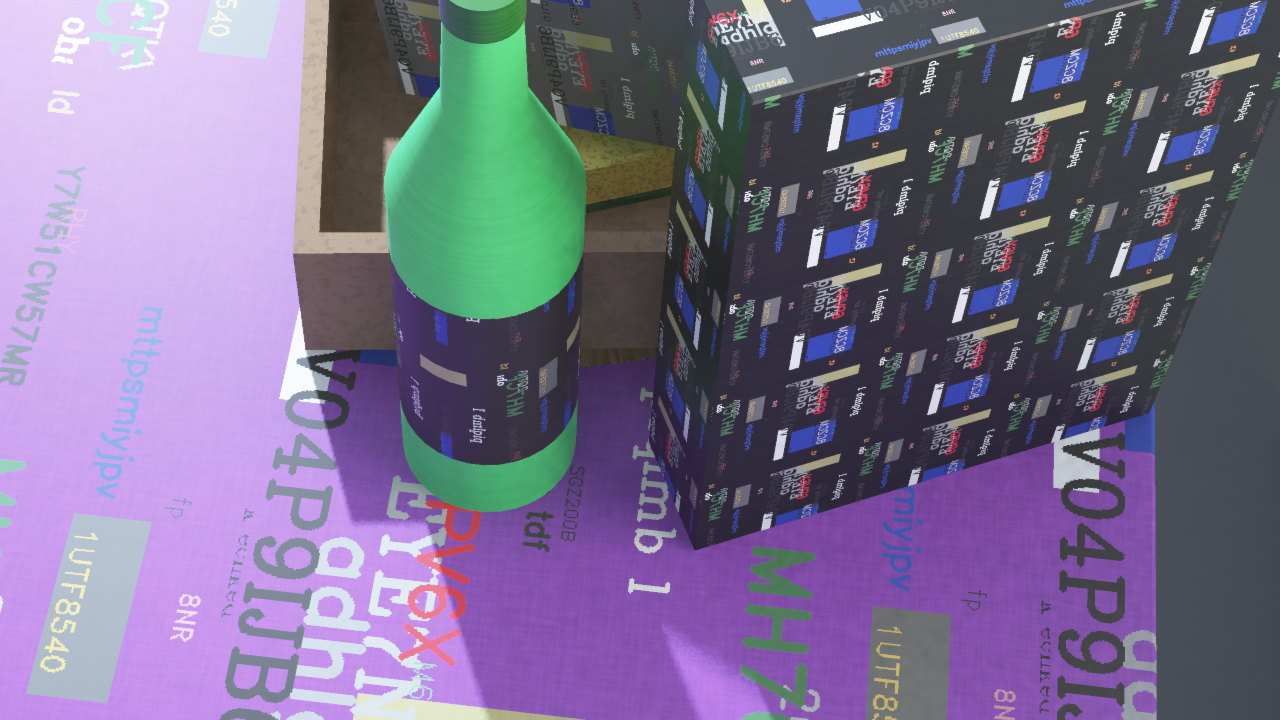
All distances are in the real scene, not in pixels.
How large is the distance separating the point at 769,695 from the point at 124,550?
0.280 m

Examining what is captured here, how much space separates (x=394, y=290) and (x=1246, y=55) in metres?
0.334

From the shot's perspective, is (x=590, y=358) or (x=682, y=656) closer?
(x=682, y=656)

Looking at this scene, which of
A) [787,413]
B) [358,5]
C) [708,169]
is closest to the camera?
[708,169]

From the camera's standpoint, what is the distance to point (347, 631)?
3.391ft

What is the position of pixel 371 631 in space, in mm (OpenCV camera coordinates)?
(-112, 114, 1034)

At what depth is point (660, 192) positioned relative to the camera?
3.785 feet

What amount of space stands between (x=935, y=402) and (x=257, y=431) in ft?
0.972

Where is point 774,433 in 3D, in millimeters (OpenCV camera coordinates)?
(54, 30, 998)

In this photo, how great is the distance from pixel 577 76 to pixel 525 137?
0.200 m

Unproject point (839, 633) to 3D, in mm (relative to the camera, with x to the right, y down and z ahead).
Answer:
(84, 115, 1043)

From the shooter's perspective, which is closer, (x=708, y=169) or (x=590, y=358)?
(x=708, y=169)

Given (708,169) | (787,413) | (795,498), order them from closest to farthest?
(708,169)
(787,413)
(795,498)

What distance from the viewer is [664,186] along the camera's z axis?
3.775ft

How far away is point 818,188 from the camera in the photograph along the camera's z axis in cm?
86.0

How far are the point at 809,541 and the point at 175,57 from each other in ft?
1.295

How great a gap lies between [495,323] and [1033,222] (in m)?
0.207

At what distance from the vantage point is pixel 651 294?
3.544 feet

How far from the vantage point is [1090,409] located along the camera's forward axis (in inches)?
42.65

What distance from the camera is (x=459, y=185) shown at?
893 mm

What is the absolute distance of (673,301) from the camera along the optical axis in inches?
38.45

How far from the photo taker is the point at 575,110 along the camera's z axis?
1.101 meters

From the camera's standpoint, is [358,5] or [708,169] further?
[358,5]
